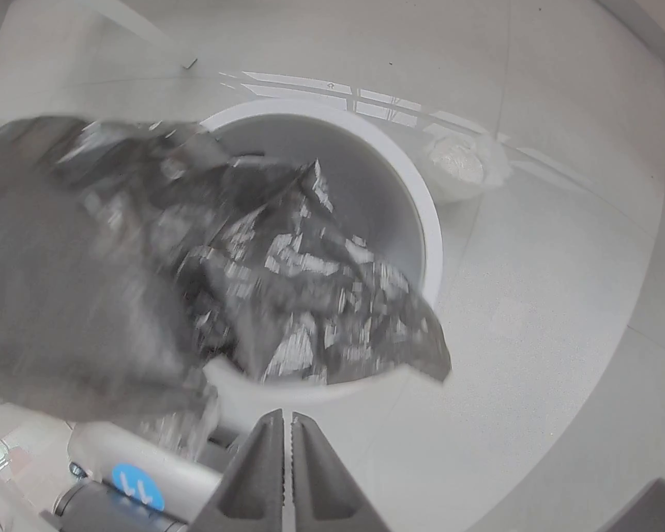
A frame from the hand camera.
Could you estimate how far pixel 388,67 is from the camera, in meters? Around 0.36 m.
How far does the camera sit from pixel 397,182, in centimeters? Depth: 18 cm.
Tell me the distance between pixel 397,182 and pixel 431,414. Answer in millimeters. I get 485 mm.
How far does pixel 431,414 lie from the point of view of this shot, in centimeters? It's about 48 cm away.
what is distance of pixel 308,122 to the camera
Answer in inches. 6 in.
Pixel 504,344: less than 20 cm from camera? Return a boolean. False
